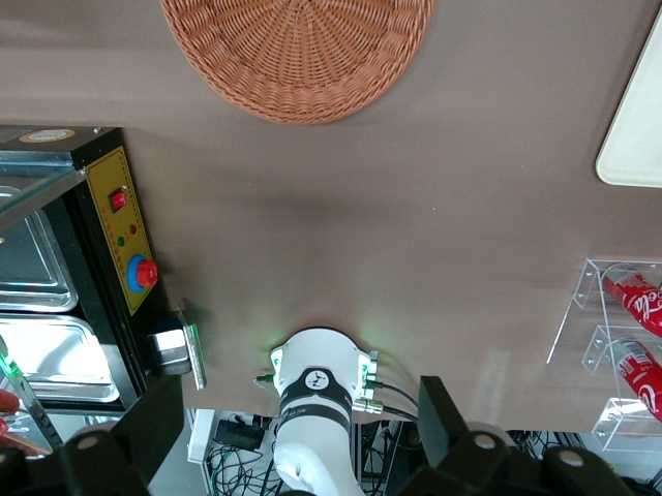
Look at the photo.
Operator: Distance the end effector must still advance to come level with the basket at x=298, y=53? Use centimeters.
Robot: 36.4 centimetres
Operator: By how much, and which way, is the basket off to the side of the gripper? Use centimeters.
Robot: 2.9 centimetres left
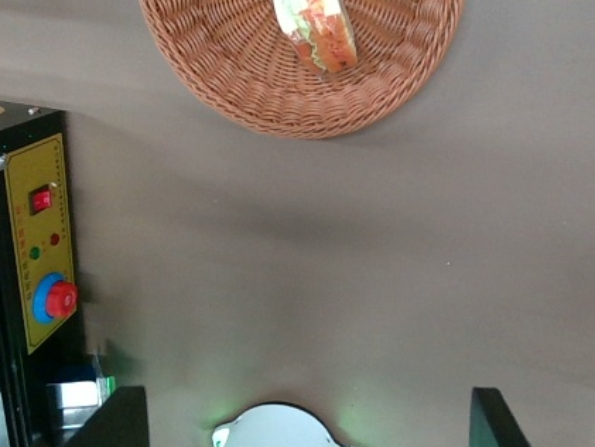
Operator: Distance the end effector must still advance to come level with the basket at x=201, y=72? Use centimeters.
Robot: 39.2 centimetres
Operator: By how much, and which way, is the basket off to the side of the gripper? Use centimeters.
Robot: 13.3 centimetres left
